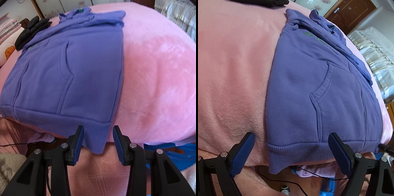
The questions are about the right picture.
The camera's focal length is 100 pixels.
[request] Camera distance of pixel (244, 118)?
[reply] Around 0.089 m.
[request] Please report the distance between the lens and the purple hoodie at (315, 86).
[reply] Around 0.145 m.
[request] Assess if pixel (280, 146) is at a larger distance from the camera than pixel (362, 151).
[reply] No.
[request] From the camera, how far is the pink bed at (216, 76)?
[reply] Around 0.086 m.
